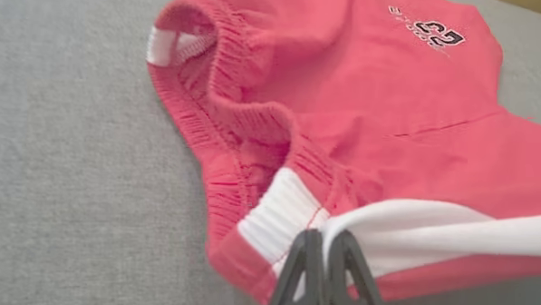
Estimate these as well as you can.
**Question:** how far between the surface at (169,247) and the surface at (223,97)
Options: 70 mm | 144 mm | 17 mm | 34 mm
**Answer:** 70 mm

**Question:** how far away is the surface at (1,194) from the camera in this shot
Options: 31 mm | 195 mm | 57 mm | 105 mm
**Answer:** 195 mm

**Question:** How far off is the surface at (258,250) from whoever took this picture?
Options: 116 mm | 189 mm
**Answer:** 116 mm

**Question:** how far is the surface at (1,194) from the surface at (193,257) in real life
Options: 82 mm | 152 mm
**Answer:** 82 mm

**Question:** Is the surface at (481,134) nearer the camera than the surface at (169,247) is?
Options: Yes | No
**Answer:** No

**Question:** Tell me how far into the scene the surface at (371,105) sits, measured from the camera.
Options: 2393 mm | 1156 mm | 559 mm | 270 mm
**Answer:** 270 mm

**Question:** Please report the distance between the lens and the surface at (193,257).
Options: 198 mm | 97 mm
**Answer:** 198 mm

**Question:** How much distance separates the camera from the surface at (223,97)?
Options: 406 mm | 203 mm | 814 mm
**Answer:** 203 mm

